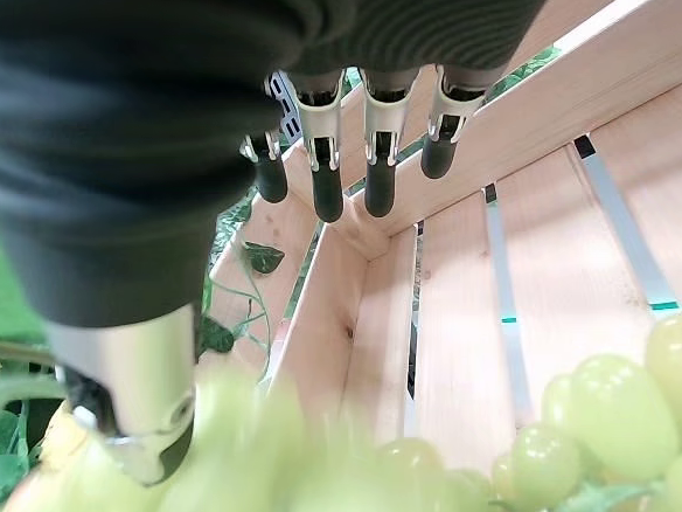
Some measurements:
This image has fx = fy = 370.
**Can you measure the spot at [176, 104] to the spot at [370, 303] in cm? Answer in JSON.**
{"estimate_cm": 42}

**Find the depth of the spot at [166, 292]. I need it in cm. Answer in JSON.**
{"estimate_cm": 11}

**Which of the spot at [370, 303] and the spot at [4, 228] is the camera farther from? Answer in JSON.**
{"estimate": "spot at [370, 303]"}

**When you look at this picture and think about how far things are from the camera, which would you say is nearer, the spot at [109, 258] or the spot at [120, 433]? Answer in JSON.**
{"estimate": "spot at [109, 258]"}

